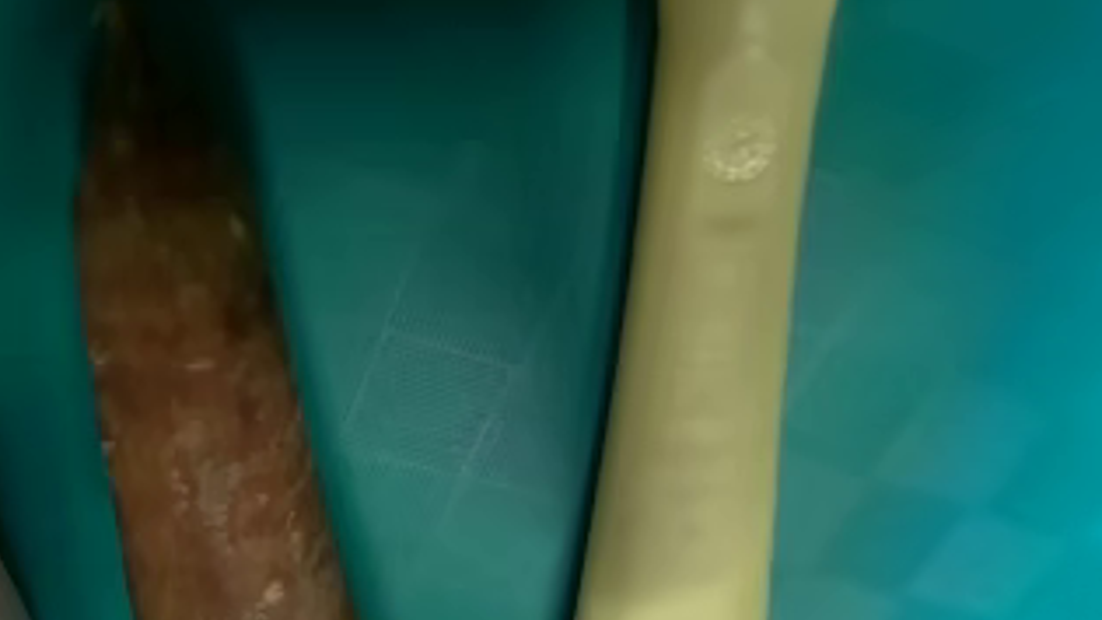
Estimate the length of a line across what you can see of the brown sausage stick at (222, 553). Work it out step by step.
Physical size ≈ 1.7 cm
Opposite edges: (129, 573), (331, 530)
Size in pixels = √((331 - 129)² + (573 - 530)²) = 207 px
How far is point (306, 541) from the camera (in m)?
0.095
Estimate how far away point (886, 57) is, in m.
0.086
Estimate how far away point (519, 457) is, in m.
0.108
